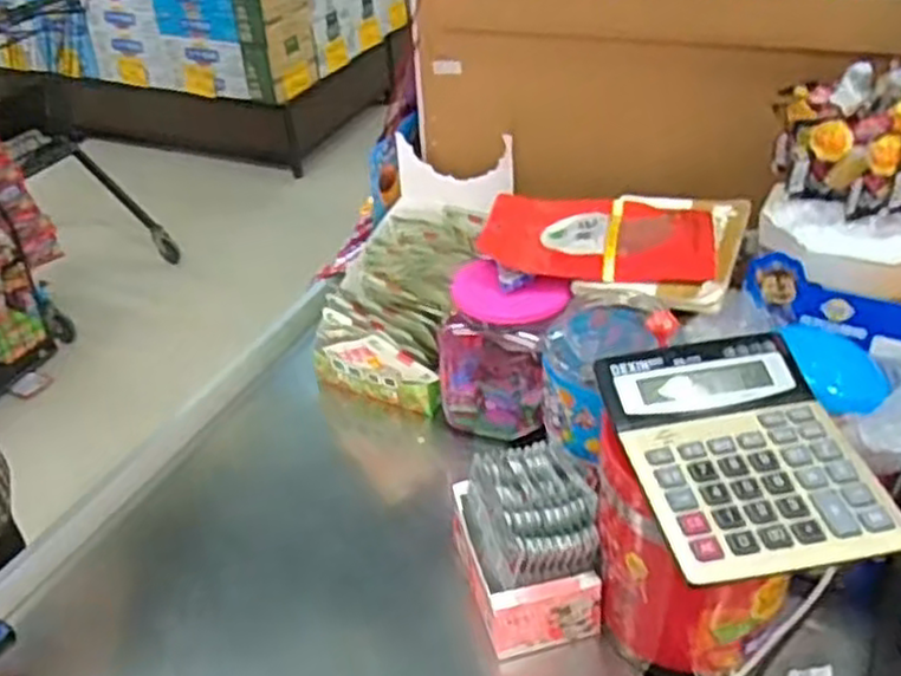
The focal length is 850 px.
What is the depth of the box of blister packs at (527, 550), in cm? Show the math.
Edges: (528, 445), (528, 655)
Real span ~ 17.9 cm
Apparent span = 655 - 445 = 210 px
Distance = focal length * real span / apparent span = 850 * 17.9 / 210 = 72.5 cm
